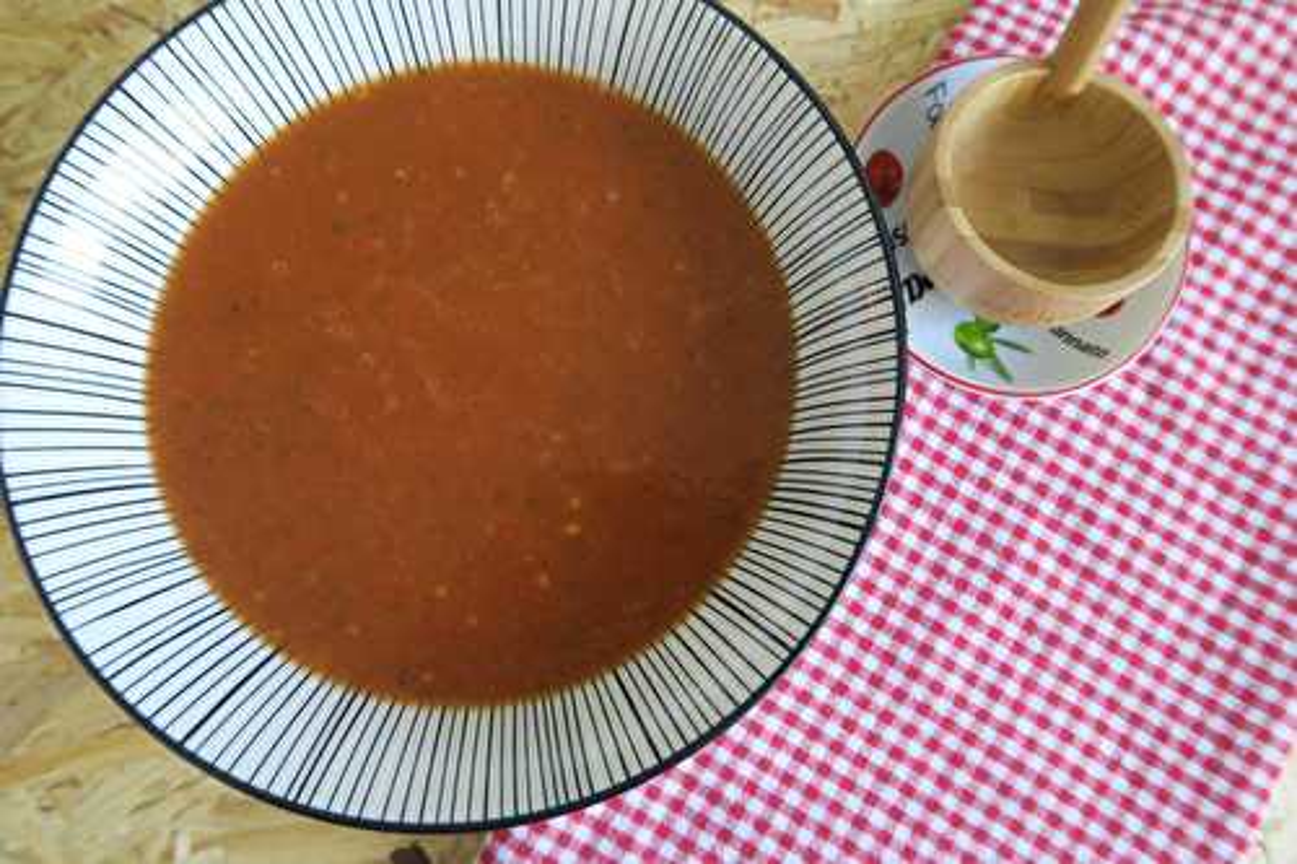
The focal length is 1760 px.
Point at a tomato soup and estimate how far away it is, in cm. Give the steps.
Position in the image: (470, 382)
Edge pixels: (211, 579), (730, 185)
Apparent size = √((730 − 211)² + (579 − 185)²) = 652 px
Actual size ≈ 17.0 cm
Depth = focal length × actual size ÷ apparent size = 1760 × 17.0 ÷ 652 = 45.9 cm
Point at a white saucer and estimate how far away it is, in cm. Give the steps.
Position in the image: (955, 325)
Edge pixels: (872, 118), (1080, 387)
Apparent size = √((1080 − 872)² + (387 − 118)²) = 340 px
Actual size ≈ 9.0 cm
Depth = focal length × actual size ÷ apparent size = 1760 × 9.0 ÷ 340 = 46.6 cm
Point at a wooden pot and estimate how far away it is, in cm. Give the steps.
Position in the image: (1049, 198)
Edge pixels: (909, 219), (1186, 175)
Apparent size = √((1186 − 909)² + (219 − 175)²) = 280 px
Actual size ≈ 7.2 cm
Depth = focal length × actual size ÷ apparent size = 1760 × 7.2 ÷ 280 = 45.3 cm
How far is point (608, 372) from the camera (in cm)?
45.9
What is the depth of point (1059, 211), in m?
0.463
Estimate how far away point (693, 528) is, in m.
0.459
